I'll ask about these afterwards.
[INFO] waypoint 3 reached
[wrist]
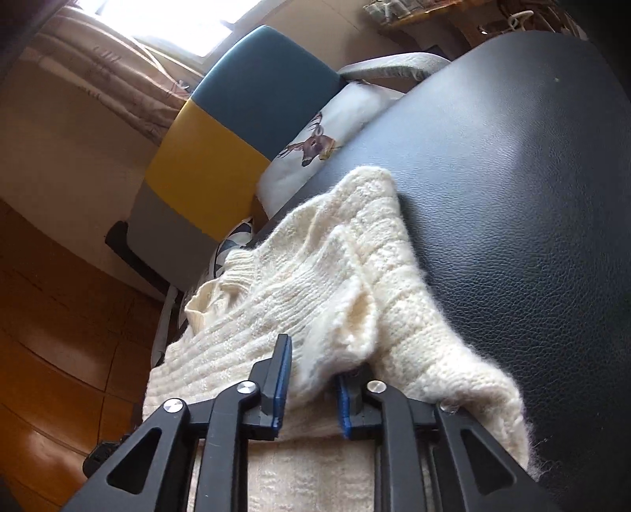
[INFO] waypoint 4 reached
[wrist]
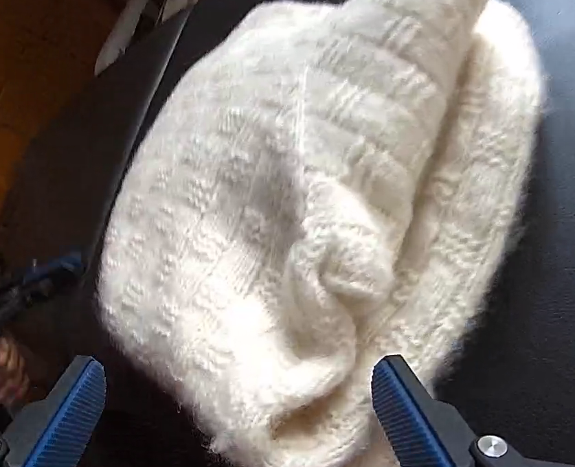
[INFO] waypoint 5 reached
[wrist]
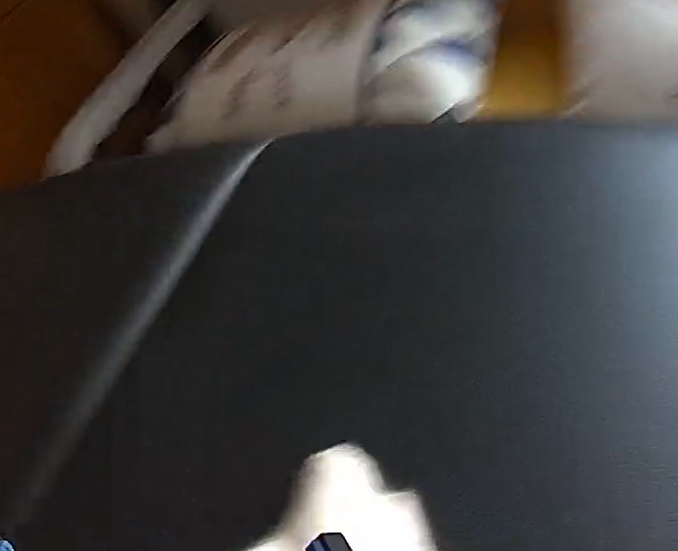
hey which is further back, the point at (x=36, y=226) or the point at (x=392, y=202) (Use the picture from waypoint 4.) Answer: The point at (x=36, y=226)
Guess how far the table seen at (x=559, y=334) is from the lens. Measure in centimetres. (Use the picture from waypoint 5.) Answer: 26.3 centimetres
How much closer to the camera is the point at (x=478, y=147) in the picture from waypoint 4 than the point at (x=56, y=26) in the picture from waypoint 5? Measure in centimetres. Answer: 116.3 centimetres
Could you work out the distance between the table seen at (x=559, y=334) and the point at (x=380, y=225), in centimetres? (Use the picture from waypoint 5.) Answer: 13.5 centimetres
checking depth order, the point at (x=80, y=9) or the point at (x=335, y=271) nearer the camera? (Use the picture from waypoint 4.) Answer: The point at (x=335, y=271)
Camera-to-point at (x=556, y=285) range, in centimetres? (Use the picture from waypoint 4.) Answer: 15.2 centimetres
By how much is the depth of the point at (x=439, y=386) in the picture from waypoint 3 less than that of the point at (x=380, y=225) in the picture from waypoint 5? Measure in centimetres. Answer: 29.3 centimetres
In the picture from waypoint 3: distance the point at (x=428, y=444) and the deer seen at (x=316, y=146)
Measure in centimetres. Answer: 61.9 centimetres
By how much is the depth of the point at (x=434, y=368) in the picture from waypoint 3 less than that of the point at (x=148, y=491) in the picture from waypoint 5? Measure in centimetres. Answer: 22.2 centimetres
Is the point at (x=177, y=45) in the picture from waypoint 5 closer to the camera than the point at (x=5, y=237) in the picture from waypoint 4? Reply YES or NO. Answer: NO
